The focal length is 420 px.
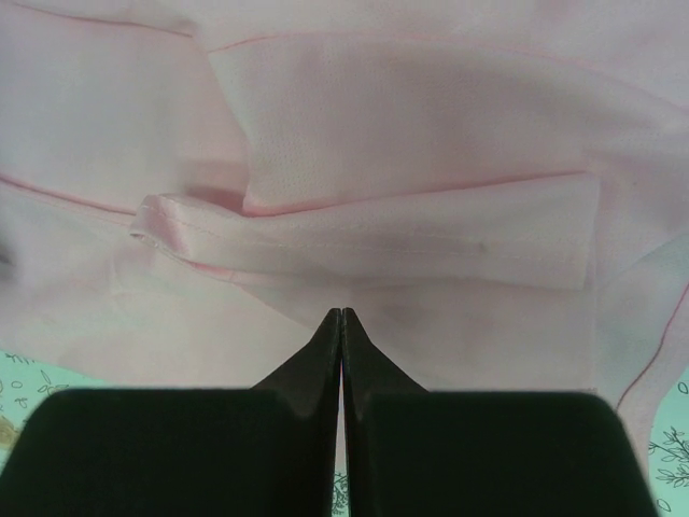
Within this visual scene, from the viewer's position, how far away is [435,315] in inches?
6.50

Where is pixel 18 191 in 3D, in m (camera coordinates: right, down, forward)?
(-0.151, -0.033, 0.194)

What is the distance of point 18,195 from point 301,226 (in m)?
0.149

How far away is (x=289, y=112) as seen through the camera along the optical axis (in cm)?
13.6

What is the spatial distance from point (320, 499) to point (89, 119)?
17.6 centimetres

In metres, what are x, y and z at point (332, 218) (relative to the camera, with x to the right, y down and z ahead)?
(-0.004, -0.015, 0.141)

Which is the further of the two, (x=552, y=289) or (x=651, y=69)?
(x=552, y=289)

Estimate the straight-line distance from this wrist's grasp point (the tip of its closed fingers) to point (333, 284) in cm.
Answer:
1.7

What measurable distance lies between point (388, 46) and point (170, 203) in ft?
0.288

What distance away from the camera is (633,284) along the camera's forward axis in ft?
0.495

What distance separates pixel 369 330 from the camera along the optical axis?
0.570 feet

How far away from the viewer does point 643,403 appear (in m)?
0.167

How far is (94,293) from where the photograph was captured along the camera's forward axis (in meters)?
0.207

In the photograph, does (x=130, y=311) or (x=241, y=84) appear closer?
(x=241, y=84)

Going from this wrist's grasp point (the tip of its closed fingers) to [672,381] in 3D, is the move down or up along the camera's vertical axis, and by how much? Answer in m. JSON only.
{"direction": "down", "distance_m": 0.027}

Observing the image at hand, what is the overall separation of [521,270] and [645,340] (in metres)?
0.057

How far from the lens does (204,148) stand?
16.7cm

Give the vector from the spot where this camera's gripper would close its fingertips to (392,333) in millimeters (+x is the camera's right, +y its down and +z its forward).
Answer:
(21, 9, 23)

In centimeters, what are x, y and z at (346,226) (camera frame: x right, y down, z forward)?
(0.0, -1.2, 14.2)

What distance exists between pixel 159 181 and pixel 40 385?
15.6 cm

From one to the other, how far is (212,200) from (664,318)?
0.179 metres

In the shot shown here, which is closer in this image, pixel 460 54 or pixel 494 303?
pixel 460 54

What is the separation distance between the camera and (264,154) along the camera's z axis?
0.138 metres

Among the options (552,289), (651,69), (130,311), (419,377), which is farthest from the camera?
(130,311)

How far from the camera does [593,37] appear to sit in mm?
124

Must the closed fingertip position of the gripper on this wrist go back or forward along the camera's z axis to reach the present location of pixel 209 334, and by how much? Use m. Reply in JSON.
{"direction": "forward", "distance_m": 0.052}

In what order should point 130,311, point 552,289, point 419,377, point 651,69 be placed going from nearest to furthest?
1. point 651,69
2. point 552,289
3. point 419,377
4. point 130,311
